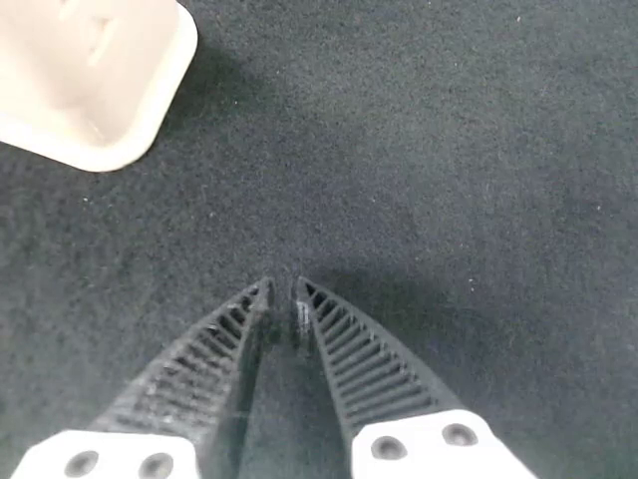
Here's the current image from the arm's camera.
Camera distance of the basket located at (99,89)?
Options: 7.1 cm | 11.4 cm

11.4 cm

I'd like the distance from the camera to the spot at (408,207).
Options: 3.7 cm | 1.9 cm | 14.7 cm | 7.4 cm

14.7 cm

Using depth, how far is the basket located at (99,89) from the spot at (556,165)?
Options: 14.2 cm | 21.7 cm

14.2 cm

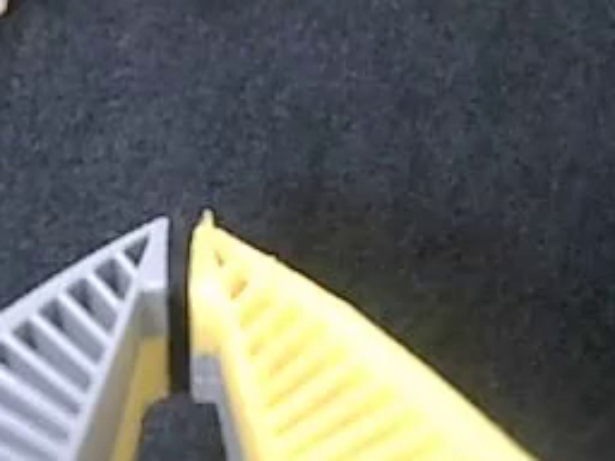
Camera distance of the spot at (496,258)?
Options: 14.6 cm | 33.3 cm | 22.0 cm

14.6 cm

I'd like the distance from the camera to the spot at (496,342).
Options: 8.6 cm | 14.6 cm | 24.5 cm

14.6 cm

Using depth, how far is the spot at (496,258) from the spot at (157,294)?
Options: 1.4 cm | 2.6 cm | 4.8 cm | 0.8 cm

4.8 cm

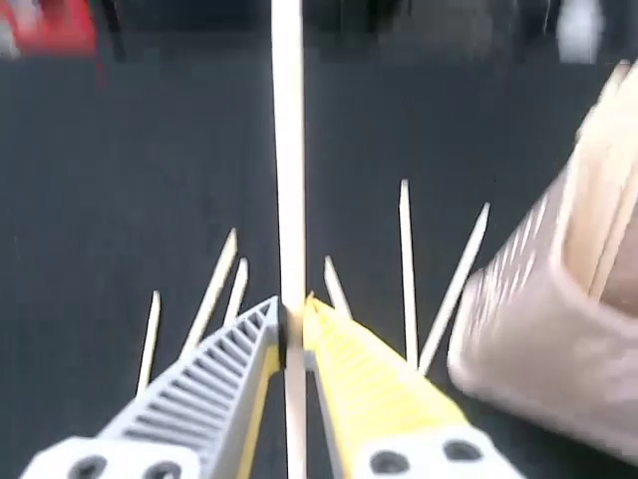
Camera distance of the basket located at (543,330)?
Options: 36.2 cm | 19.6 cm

19.6 cm

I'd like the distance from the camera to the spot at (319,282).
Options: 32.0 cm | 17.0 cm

32.0 cm

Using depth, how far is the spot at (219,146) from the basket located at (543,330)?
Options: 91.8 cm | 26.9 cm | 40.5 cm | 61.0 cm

26.9 cm

